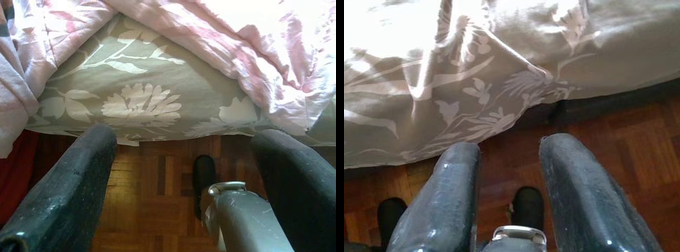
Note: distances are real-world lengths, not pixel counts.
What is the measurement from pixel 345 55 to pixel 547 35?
20.6 centimetres

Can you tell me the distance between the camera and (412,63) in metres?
0.275

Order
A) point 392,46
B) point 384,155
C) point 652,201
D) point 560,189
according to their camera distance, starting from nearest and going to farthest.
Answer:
point 560,189 → point 392,46 → point 384,155 → point 652,201

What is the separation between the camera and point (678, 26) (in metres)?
0.306

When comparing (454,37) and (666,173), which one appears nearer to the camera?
(454,37)

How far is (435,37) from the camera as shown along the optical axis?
271mm

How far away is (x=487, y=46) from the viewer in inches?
11.11

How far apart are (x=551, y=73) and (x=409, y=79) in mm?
159

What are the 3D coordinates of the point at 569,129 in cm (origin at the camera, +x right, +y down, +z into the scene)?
(14.7, 0.9, 70.3)

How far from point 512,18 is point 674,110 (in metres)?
0.603

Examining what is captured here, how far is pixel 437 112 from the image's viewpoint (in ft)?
1.062

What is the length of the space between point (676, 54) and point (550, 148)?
0.332m

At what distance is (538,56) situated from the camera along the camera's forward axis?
0.990ft

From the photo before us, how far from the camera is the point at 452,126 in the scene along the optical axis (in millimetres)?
367

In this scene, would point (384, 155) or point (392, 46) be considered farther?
point (384, 155)

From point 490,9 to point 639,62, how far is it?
193 millimetres

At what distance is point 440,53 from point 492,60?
0.054 meters

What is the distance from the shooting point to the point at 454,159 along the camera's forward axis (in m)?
0.078

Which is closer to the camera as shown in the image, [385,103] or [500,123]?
[385,103]

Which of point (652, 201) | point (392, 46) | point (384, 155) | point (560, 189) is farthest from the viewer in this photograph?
point (652, 201)

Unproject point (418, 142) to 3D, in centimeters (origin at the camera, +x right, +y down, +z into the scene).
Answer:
(-12.8, 2.4, 37.4)

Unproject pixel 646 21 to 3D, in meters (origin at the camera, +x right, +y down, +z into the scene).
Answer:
(0.142, -0.111, 0.295)

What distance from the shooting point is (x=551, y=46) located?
296 mm
